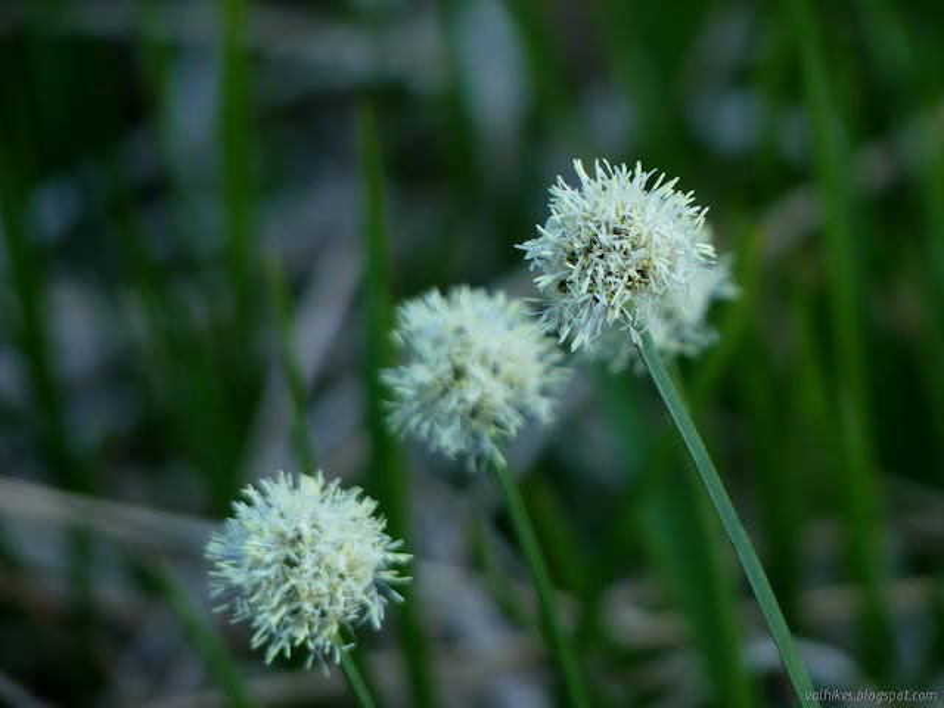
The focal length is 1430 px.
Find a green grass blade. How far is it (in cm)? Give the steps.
Location: (291, 363)
Edge pixels: (273, 257), (309, 474)
Apparent span = sqrt((309 - 273)^2 + (474 - 257)^2) = 220 px
Actual span: about 2.0 cm
Distance from the camera = focal length * actual span / apparent span = 1430 * 2.0 / 220 = 13.0 cm
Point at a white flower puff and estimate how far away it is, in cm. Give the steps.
Location: (304, 564)
Edge pixels: (214, 565), (410, 558)
Apparent span = sqrt((410 - 214)^2 + (565 - 558)^2) = 196 px
Actual span: about 1.3 cm
Distance from the camera = focal length * actual span / apparent span = 1430 * 1.3 / 196 = 9.5 cm
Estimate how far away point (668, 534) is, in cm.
14.0
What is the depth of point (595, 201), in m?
0.091
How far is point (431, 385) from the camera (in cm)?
10.1
